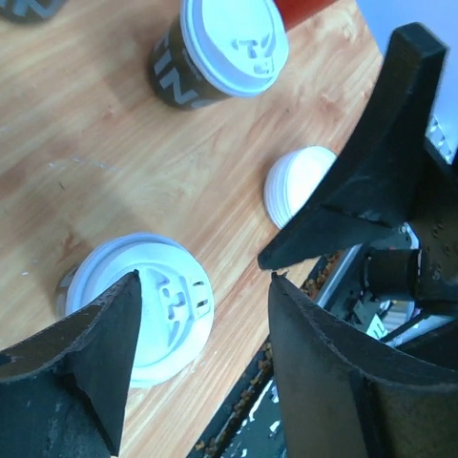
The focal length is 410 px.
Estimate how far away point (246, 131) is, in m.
0.424
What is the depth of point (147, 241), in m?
0.245
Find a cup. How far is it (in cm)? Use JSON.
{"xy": [219, 54], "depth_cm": 27.9}
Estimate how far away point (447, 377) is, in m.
0.066
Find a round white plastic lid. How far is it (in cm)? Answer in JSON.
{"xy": [176, 291], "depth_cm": 24.5}
